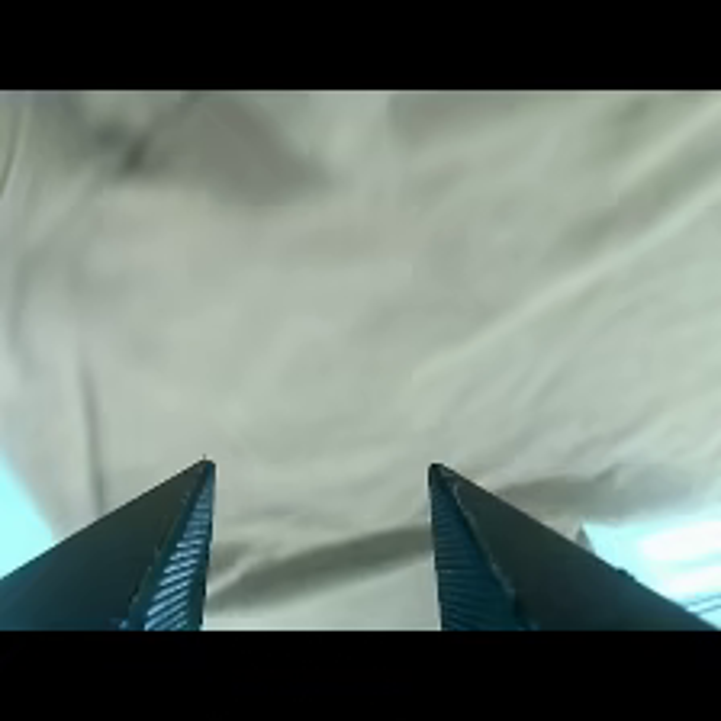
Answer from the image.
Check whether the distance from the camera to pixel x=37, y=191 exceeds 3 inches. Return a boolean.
true
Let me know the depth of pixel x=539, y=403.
0.306 metres
